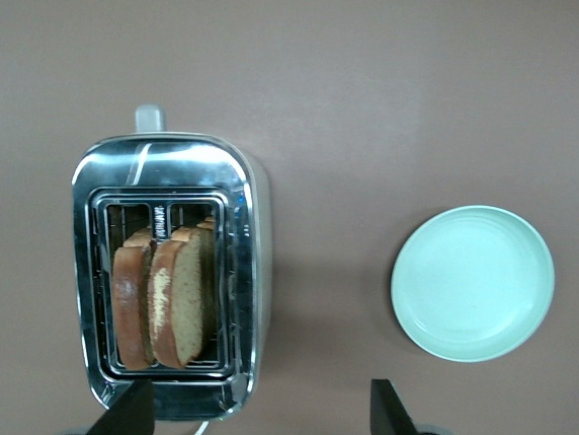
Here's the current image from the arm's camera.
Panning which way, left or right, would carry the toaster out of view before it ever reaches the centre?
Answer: right
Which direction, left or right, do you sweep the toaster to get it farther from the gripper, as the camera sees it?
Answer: left
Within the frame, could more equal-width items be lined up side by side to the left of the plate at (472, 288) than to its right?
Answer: yes
